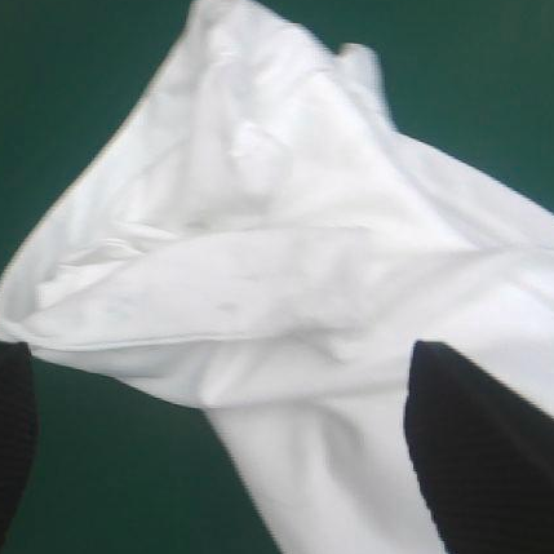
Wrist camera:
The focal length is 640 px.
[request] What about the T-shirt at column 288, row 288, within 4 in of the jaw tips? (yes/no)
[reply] No.
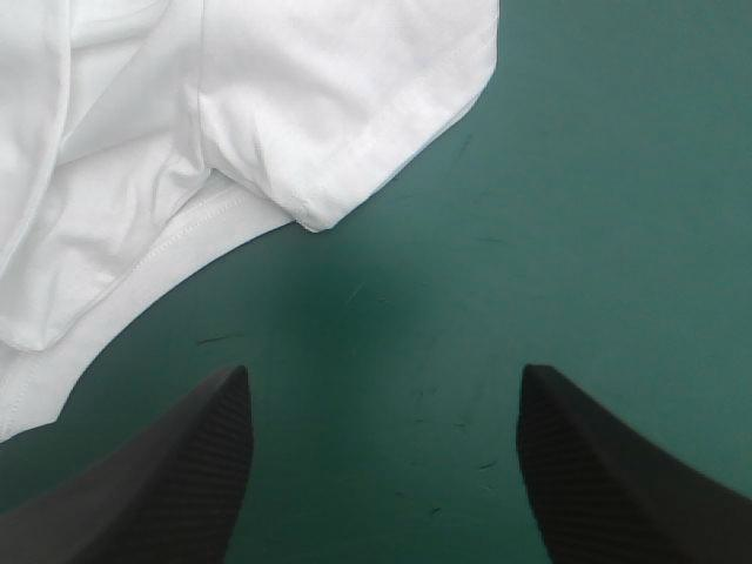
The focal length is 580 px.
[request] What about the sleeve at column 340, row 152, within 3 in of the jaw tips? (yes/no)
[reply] No.
